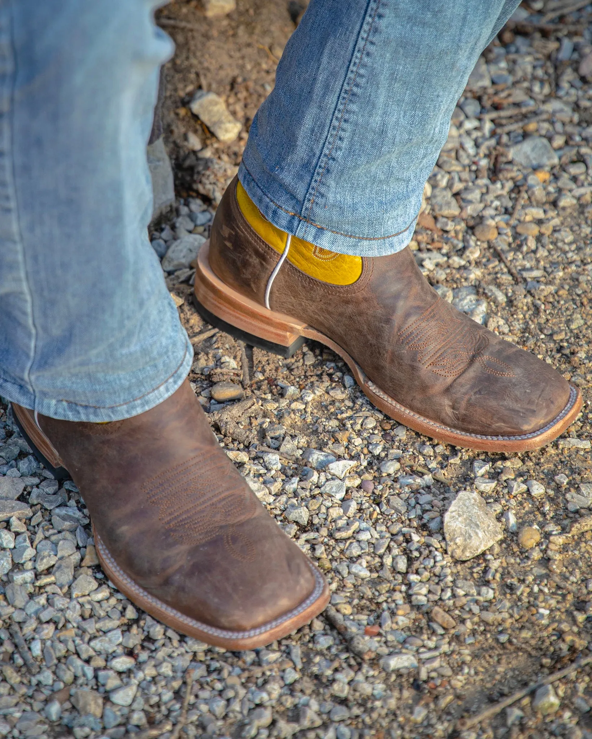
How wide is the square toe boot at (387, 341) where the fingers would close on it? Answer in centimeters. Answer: About 10.0 centimeters.
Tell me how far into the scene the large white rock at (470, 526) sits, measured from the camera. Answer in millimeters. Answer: About 636 millimeters.
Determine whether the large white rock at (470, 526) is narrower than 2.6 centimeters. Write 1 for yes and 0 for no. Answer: 0
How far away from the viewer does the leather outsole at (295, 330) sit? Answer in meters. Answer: About 0.727 meters.
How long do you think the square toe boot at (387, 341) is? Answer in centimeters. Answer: About 28.4 centimeters.
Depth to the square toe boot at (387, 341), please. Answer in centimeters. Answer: About 68.7 centimeters.
